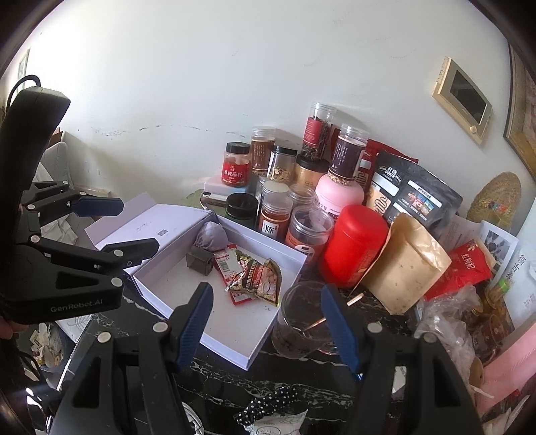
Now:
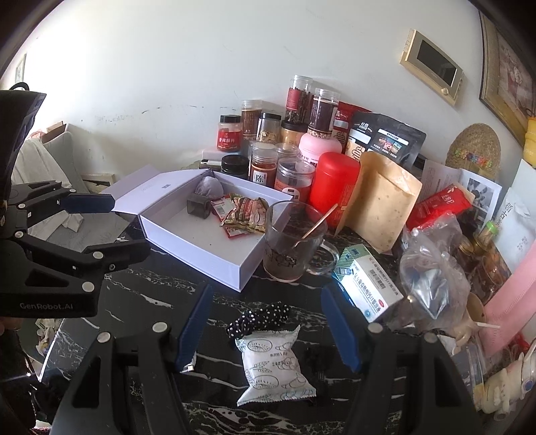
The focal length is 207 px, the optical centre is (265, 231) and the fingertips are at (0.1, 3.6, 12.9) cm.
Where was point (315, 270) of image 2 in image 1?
[327, 350]
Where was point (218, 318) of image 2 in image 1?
[224, 398]
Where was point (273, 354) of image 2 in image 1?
out of view
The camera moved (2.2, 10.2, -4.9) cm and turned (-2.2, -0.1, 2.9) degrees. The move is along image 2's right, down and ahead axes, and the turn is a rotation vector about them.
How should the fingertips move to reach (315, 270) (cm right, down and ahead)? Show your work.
In image 1: (327, 350)
Lens distortion: too large to triangulate
Depth ≈ 32.2 cm
Right of the camera ≈ 8.0 cm
Down from the camera ≈ 6.3 cm
Offset = (right, down, depth) - fingertips = (8.0, 6.3, 32.2) - (0.1, 3.6, 12.9) = (7.9, 2.7, 19.3) cm
Between the fingers? no
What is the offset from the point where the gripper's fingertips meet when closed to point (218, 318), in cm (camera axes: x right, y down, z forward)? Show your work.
In image 1: (224, 398)
Lens distortion: too large to triangulate
Depth ≈ 27.3 cm
Right of the camera ≈ -6.8 cm
Down from the camera ≈ 12.5 cm
Offset = (right, down, depth) - fingertips = (-6.8, 12.5, 27.3) - (0.1, 3.6, 12.9) = (-6.9, 8.9, 14.4) cm
Between the fingers? no
